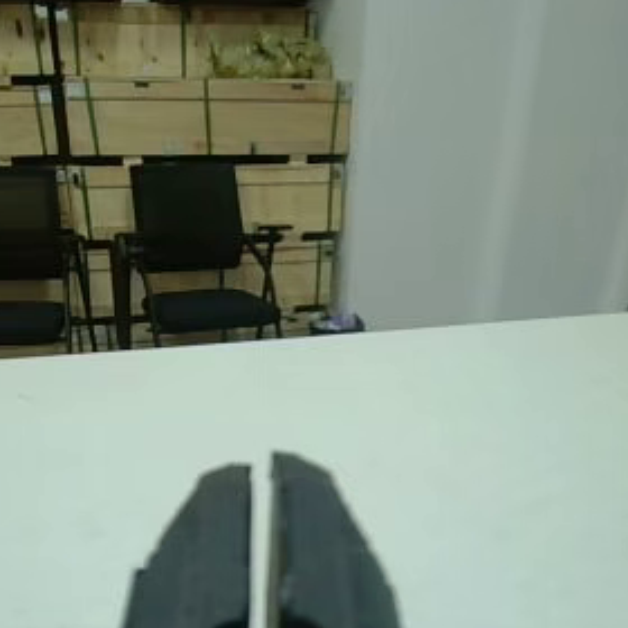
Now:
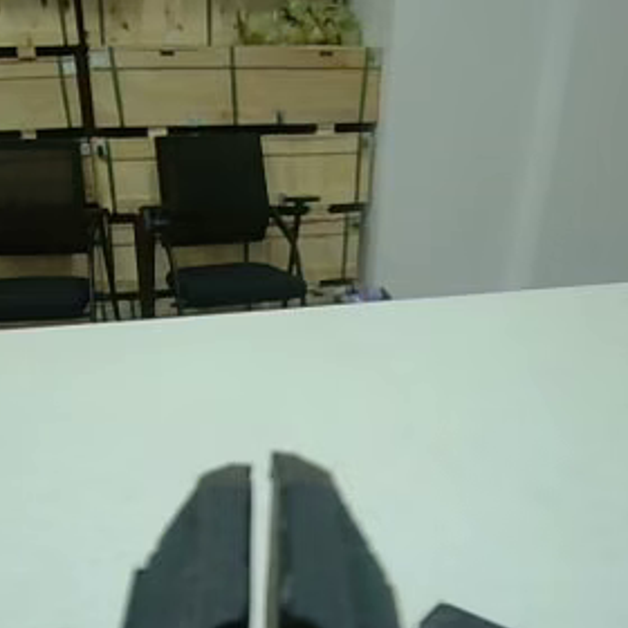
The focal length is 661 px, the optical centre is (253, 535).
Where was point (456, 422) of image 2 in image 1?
[419, 458]
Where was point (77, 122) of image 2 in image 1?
[52, 150]
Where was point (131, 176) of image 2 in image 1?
[106, 203]
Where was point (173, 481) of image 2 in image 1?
[138, 519]
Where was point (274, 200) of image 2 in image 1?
[248, 228]
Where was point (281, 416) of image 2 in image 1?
[247, 451]
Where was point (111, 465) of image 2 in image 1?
[75, 502]
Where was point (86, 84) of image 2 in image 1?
[61, 113]
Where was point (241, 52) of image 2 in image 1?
[214, 84]
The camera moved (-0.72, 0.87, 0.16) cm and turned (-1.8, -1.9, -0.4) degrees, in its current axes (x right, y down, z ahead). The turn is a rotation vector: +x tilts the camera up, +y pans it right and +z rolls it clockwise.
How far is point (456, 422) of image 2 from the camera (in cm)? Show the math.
In image 1: (419, 458)
Lens distortion: small
Without the rotation = (419, 458) rotated by (1.8, 1.9, 0.4) degrees = (444, 437)
Shift in y = 437 - 422 = 15 px
Pixels from centre = 437 - 535 = -98 px
Depth = (focal length × move down - pixels from centre × move ahead) / shift = (661 × 0.87 - (-98) × 0.16) / 15 = (575.07 - (-15.68)) / 15 = 590.75 / 15 = 39.4 cm
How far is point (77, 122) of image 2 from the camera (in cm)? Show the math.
In image 1: (52, 150)
Lens distortion: small
Without the rotation = (52, 150) rotated by (1.8, 1.9, 0.4) degrees = (75, 124)
Shift in x = 75 - 77 = -2 px, too small to triangulate
Estimated depth ≈ 250.4 cm
